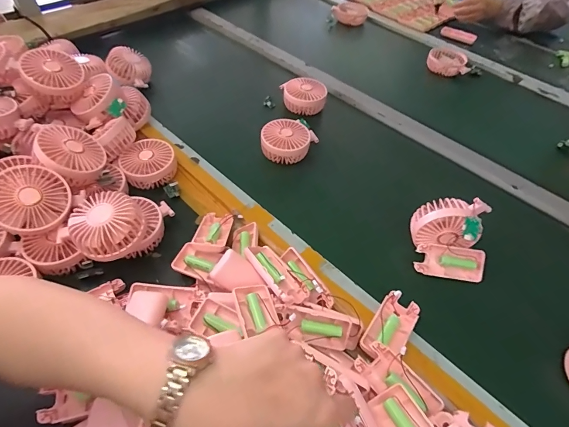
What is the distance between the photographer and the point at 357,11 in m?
0.97

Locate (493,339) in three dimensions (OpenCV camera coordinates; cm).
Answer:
(32.6, 19.6, 55.0)

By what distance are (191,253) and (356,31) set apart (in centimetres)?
86.5

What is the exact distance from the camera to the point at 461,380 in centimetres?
40.9

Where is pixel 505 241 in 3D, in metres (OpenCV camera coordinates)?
(0.361, 0.046, 0.577)

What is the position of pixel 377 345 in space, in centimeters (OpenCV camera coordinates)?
(10.3, 14.8, 38.9)

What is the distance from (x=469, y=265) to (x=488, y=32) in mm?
843

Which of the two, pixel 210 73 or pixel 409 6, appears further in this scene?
pixel 409 6

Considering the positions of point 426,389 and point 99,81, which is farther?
point 99,81

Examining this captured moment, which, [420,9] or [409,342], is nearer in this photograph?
[409,342]

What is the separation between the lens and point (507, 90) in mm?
866

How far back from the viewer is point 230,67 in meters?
0.88

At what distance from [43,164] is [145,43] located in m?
0.59

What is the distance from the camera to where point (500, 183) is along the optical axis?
0.62m

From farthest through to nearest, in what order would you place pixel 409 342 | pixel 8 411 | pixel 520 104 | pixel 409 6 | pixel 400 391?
pixel 409 6, pixel 520 104, pixel 8 411, pixel 409 342, pixel 400 391

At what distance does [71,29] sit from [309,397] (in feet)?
3.08

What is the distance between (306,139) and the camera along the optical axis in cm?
60.8

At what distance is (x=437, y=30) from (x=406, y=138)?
51.3cm

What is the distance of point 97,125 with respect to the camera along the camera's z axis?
1.820 feet

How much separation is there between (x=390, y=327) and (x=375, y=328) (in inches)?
0.79

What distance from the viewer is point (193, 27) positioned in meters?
0.93

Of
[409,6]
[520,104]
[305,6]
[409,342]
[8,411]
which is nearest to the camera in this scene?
[409,342]

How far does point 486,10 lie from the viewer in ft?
3.24
